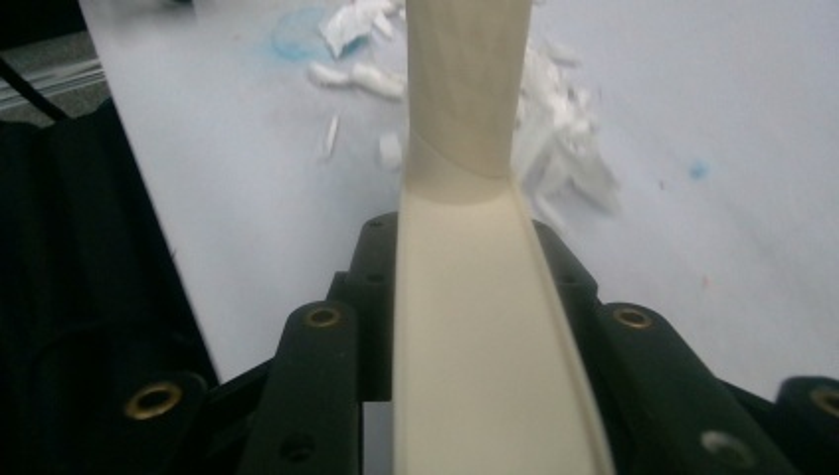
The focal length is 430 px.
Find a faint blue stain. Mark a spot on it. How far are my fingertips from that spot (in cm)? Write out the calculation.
Where the fingertips would meet: pixel (452, 270), depth ≈ 11.2 cm
Faint blue stain: pixel (297, 44), depth ≈ 23.2 cm
Forward = object depth − fingertip depth = 23.2 − 11.2 = 12.0 cm
Right of the fingertips ≈ -7.4 cm
Down from the fingertips ≈ -11.4 cm
Total distance = √(forward² + right² + down²) = √(12.0² + (-7.4)² + (-11.4)²) = 18.1 cm
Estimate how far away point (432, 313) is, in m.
0.08
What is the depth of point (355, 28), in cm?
23.9
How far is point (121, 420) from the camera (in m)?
0.06
